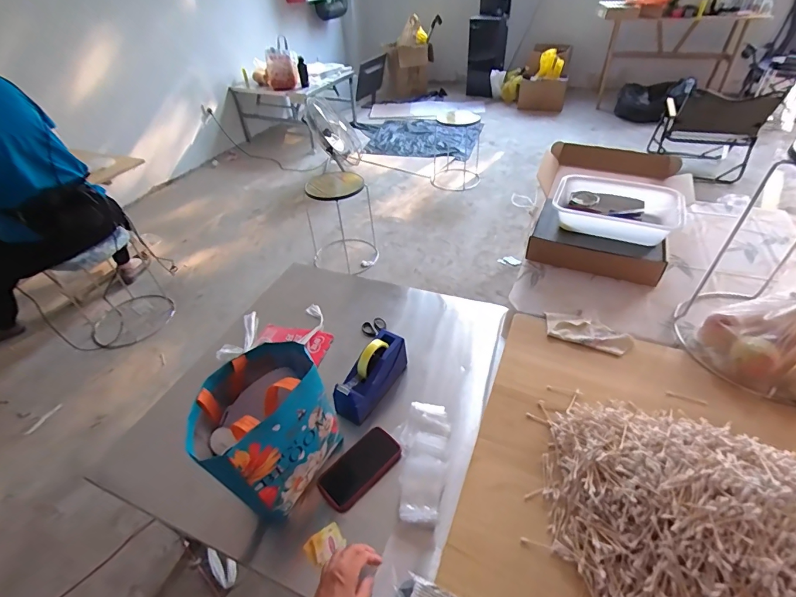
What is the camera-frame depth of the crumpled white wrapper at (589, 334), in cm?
95.3
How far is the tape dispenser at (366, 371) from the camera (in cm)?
90.2
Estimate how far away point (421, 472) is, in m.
0.782
